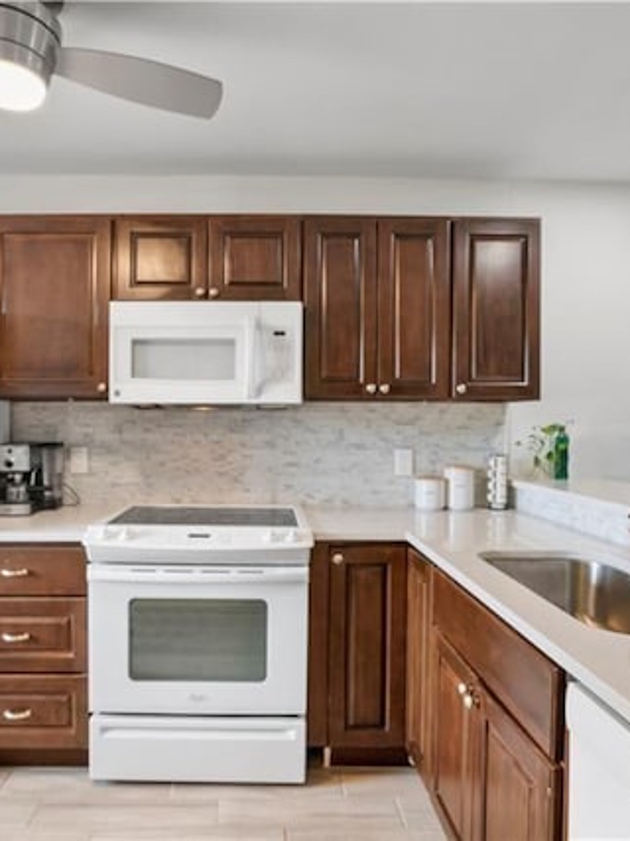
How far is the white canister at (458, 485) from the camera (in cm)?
266.6
